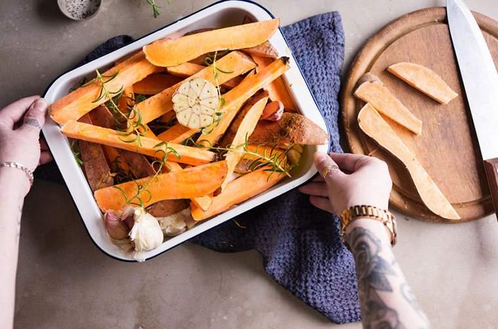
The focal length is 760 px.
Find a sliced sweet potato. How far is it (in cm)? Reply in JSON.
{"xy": [133, 146], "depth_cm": 83.3}
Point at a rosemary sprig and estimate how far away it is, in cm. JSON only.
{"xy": [215, 75], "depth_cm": 84.7}
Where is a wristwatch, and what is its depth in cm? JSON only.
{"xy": [369, 215], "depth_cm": 83.5}
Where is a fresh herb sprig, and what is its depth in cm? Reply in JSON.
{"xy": [253, 155], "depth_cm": 87.6}
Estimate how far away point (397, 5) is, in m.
1.054
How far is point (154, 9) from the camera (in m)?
1.000
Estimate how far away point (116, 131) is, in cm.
83.6
